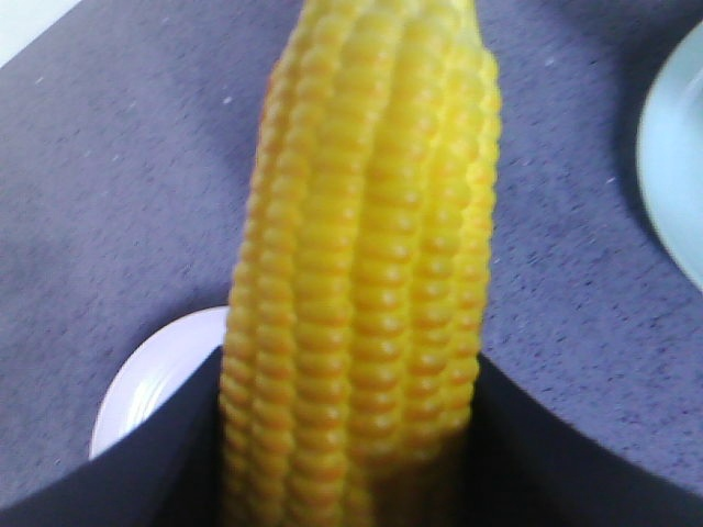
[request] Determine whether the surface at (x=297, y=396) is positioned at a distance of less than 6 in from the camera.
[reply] yep
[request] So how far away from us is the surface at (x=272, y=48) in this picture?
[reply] 15.3 in
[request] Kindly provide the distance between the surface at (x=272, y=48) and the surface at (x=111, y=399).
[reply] 10.4 in
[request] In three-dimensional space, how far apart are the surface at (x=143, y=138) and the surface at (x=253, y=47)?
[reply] 4.2 in
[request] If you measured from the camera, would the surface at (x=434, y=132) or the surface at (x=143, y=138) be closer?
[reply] the surface at (x=434, y=132)
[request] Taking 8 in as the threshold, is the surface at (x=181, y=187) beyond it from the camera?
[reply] yep
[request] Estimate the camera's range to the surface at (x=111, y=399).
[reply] 14.0 in
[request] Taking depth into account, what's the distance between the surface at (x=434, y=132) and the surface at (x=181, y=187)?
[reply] 13.4 in
